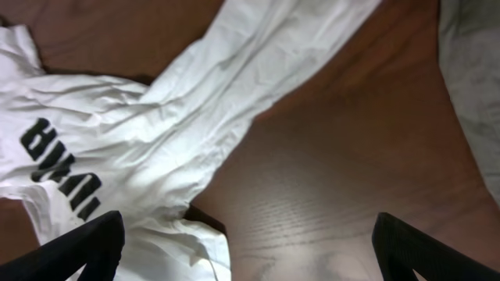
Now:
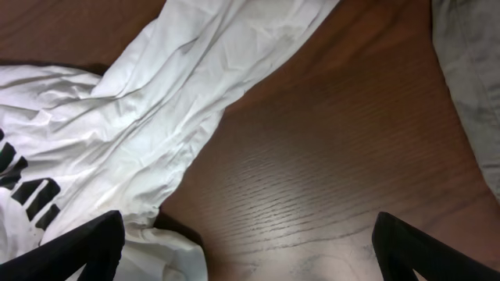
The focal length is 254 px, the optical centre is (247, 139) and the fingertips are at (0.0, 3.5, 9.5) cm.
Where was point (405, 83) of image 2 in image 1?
[414, 99]
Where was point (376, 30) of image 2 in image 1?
[390, 53]
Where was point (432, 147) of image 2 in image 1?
[438, 156]
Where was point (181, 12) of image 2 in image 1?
[222, 34]
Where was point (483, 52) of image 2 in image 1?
[482, 75]
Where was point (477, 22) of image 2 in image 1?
[477, 49]
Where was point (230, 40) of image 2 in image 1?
[263, 59]
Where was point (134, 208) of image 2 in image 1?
[167, 202]
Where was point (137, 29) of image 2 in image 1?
[182, 46]
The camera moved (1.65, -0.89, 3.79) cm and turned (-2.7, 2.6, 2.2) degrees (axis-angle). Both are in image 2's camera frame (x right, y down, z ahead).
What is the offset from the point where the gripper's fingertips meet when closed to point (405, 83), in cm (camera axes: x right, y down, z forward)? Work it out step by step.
In image 1: (414, 99)
Lens distortion: small
With the camera's turn undone = (414, 99) rotated by (2.7, -2.6, -2.2) degrees = (398, 82)
Disparity in x = 398 − 405 = -7 px, too small to triangulate
Estimated depth ≈ 22.2 cm
Right of the camera = (x − centre x) × depth ÷ focal length = (405 − 247) × 22.2 ÷ 254 = 13.8 cm
Down from the camera = (y − centre y) × depth ÷ focal length = (83 − 139) × 22.2 ÷ 254 = -4.9 cm
Offset = (right, down, depth) − fingertips = (13.8, -4.9, 22.2) − (0.0, 3.5, 9.5) = (13.8, -8.4, 12.7) cm
If I closed now, would that point be between the fingertips? no
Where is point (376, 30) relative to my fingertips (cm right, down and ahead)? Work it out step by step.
In image 1: (390, 53)
Lens distortion: small
With the camera's turn undone = (390, 53) rotated by (2.7, -2.6, -2.2) degrees = (374, 36)
Disparity in y = 36 − 30 = 6 px, too small to triangulate
Estimated depth ≈ 21.9 cm
Right of the camera ≈ 11.3 cm
Down from the camera ≈ -9.5 cm
Offset = (right, down, depth) − fingertips = (11.3, -9.5, 21.9) − (0.0, 3.5, 9.5) = (11.3, -13.0, 12.4) cm
If I closed now, would that point be between the fingertips? no
